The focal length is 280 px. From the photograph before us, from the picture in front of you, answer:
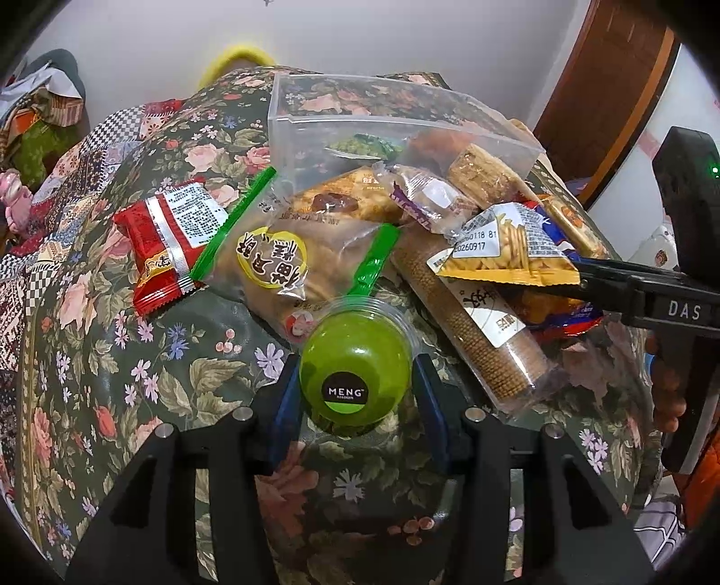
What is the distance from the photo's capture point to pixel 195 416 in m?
0.113

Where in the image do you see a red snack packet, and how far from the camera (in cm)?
(167, 242), 14.3 cm

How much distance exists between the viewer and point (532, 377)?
0.335 ft

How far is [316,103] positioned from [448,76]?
63.08 inches

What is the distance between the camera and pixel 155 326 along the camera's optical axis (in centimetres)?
13.6

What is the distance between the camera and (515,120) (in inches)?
16.86

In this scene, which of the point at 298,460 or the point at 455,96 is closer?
the point at 298,460

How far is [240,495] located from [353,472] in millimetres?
71

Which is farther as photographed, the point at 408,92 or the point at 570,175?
the point at 570,175

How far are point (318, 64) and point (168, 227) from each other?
1.422 meters

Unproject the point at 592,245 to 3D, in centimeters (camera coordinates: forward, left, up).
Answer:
(20.6, -23.6, 4.6)

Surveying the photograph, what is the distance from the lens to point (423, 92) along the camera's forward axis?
0.275m

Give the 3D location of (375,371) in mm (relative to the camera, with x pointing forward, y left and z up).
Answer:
(96, -5, -29)

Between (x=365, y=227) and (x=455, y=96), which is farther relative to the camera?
(x=455, y=96)

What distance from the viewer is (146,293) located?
5.04 inches

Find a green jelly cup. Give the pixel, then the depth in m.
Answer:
(356,376), 0.094 m

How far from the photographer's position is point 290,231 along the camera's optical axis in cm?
13.2

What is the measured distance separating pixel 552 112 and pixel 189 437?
8.153 ft

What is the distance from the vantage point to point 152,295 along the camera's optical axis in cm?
13.0

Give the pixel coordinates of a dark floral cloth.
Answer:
(113,360)

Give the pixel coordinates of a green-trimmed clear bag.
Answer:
(288, 256)
